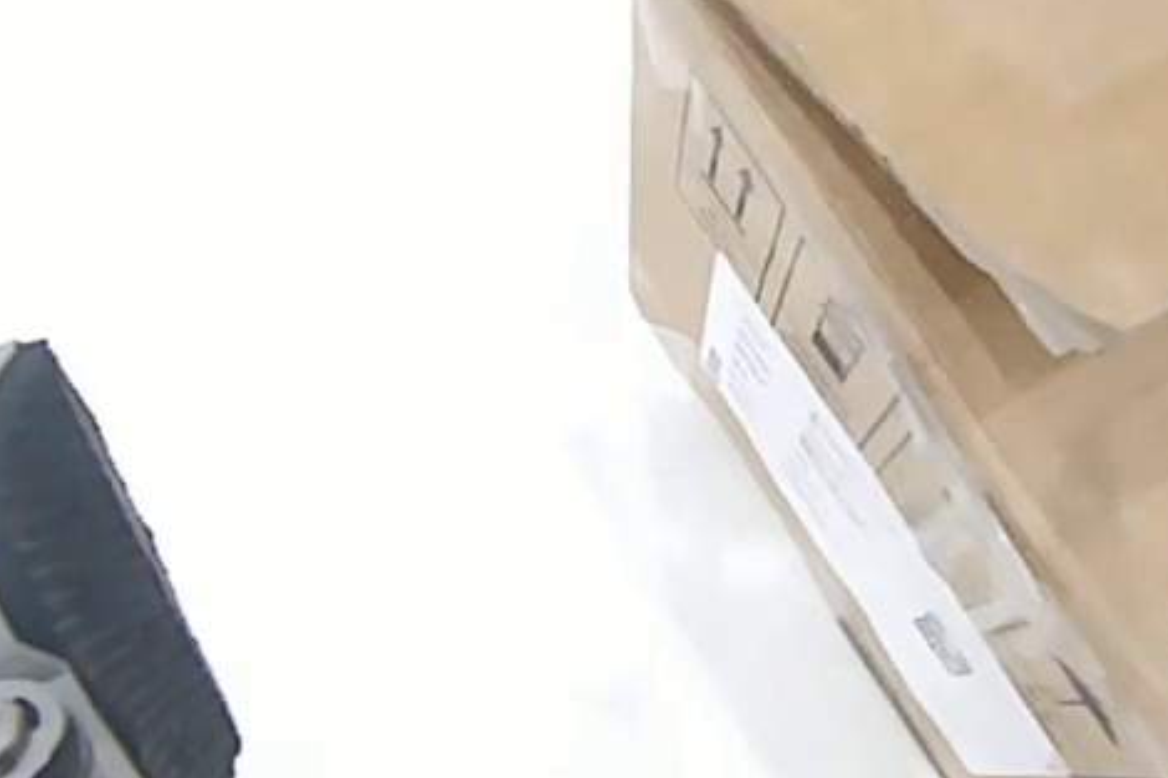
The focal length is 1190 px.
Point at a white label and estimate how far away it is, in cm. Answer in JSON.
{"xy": [736, 324], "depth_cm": 27.3}
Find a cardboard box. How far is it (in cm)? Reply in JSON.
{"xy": [1057, 113], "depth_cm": 19.5}
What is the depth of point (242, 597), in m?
0.33
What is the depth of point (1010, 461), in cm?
19.8
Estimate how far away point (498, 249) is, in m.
0.36
